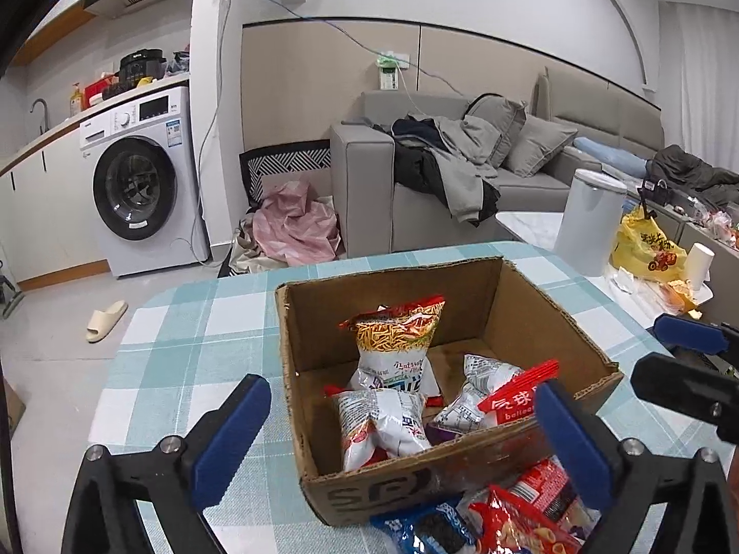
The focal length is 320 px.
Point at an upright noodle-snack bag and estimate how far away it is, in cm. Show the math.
Location: (395, 345)
Edge pixels: (346, 322), (429, 346)
Size in the image = sqrt((429 - 346)^2 + (346 - 322)^2) = 86 px
True size ≈ 8.1 cm
Distance = focal length * true size / size in the image = 320 * 8.1 / 86 = 30.1 cm
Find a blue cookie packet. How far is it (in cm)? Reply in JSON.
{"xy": [431, 545], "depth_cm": 17.2}
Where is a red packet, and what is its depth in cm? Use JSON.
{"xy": [513, 401], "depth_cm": 21.0}
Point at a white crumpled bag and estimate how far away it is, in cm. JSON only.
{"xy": [380, 424], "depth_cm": 21.0}
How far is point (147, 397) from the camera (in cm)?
28.2
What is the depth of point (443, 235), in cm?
187.8
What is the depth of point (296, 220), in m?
1.964
